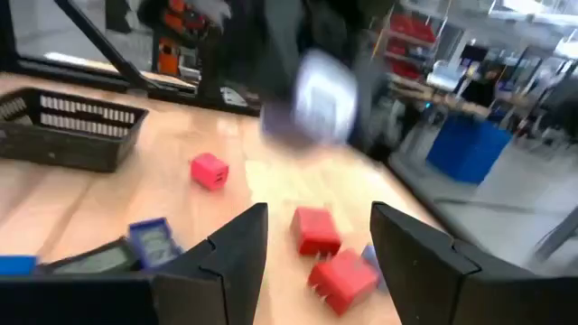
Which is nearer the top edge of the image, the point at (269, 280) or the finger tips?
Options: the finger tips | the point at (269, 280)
the finger tips
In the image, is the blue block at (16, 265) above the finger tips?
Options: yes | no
no
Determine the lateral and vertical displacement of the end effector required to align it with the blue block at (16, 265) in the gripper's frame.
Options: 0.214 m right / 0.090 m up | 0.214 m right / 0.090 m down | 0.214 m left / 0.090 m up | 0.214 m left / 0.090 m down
0.214 m left / 0.090 m down
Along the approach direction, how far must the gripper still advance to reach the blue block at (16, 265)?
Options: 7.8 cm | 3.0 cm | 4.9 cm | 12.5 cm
7.8 cm
